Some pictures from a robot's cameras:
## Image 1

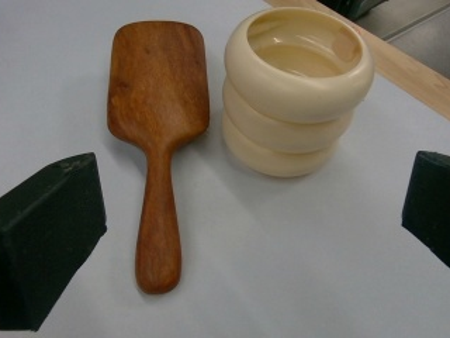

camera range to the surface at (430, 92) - 36.4 centimeters
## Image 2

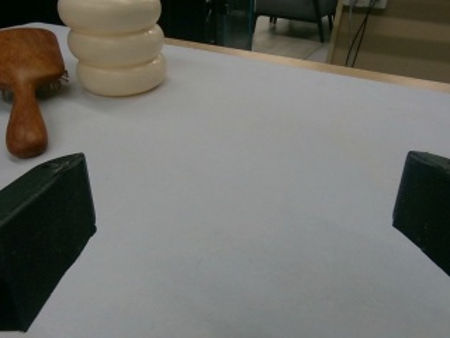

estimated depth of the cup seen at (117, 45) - 30.3 centimeters
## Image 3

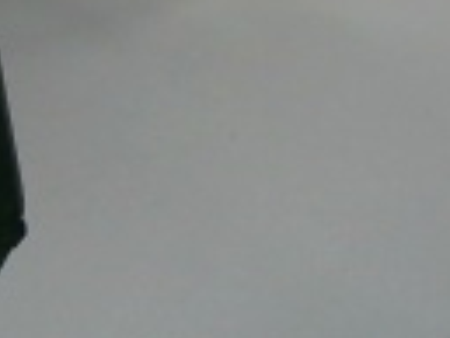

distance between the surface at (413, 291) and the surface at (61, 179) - 11.8 centimeters
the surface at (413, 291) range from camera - 18.0 centimeters
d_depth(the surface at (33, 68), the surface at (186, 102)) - 4.2 centimeters
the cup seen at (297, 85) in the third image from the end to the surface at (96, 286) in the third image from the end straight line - 18.1 centimeters
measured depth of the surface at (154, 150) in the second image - 25.4 centimeters
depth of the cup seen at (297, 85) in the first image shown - 17.9 centimeters
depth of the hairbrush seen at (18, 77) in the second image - 29.7 centimeters
